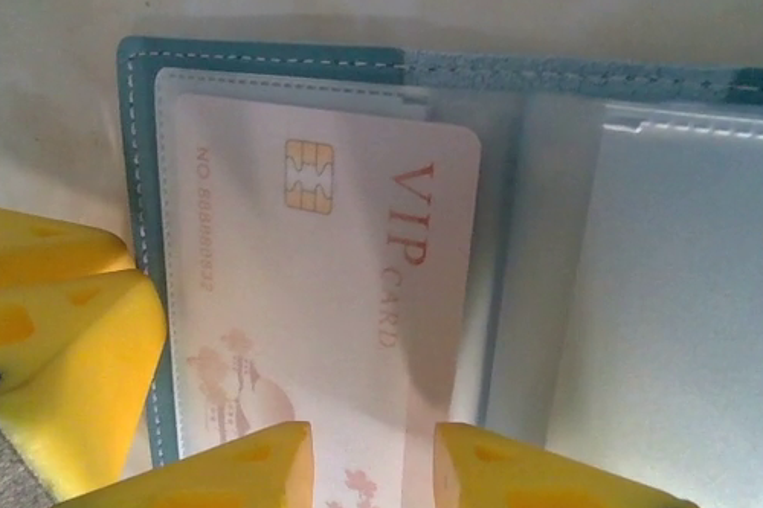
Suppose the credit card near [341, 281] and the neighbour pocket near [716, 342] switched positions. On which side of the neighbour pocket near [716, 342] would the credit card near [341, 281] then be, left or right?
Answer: right
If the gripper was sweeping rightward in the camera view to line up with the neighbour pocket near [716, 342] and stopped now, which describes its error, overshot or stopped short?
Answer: stopped short
